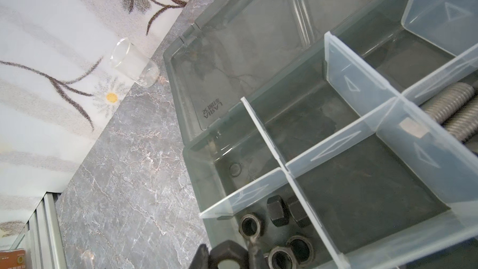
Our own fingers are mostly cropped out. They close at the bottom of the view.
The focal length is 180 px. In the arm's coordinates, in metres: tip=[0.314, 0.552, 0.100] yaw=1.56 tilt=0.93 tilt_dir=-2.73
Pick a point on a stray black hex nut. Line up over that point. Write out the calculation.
Stray black hex nut: pixel (278, 212)
Where the gripper would land: (226, 254)
Gap right in the image ~ 0.014 m
Gap up in the image ~ 0.022 m
Image right, in the arm's axes = (cos(yaw), sin(yaw)) = (cos(1.56), sin(1.56)) = (0.011, 1.000)
Image up, in the arm's axes = (-sin(yaw), cos(yaw)) = (-1.000, 0.011)
Move = gap right * image right + gap up * image up = 0.014 * (0.011, 1.000) + 0.022 * (-1.000, 0.011) = (-0.022, 0.014) m
New position = tip + move = (0.314, 0.552) + (-0.022, 0.014) = (0.292, 0.566) m
Length of the move = sqrt((-0.022)**2 + 0.014**2) = 0.026 m
Already lined up (within 0.02 m)? 0.026 >= 0.02, so no
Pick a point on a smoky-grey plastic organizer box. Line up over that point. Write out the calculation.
Smoky-grey plastic organizer box: pixel (331, 137)
Where the gripper would land: (226, 254)
Gap right in the image ~ 0.059 m
Gap up in the image ~ 0.060 m
Image right, in the arm's axes = (cos(yaw), sin(yaw)) = (cos(1.56), sin(1.56)) = (0.011, 1.000)
Image up, in the arm's axes = (-sin(yaw), cos(yaw)) = (-1.000, 0.011)
Move = gap right * image right + gap up * image up = 0.059 * (0.011, 1.000) + 0.060 * (-1.000, 0.011) = (-0.059, 0.060) m
New position = tip + move = (0.314, 0.552) + (-0.059, 0.060) = (0.255, 0.612) m
Length of the move = sqrt((-0.059)**2 + 0.060**2) = 0.084 m
Already lined up (within 0.02 m)? 0.084 >= 0.02, so no
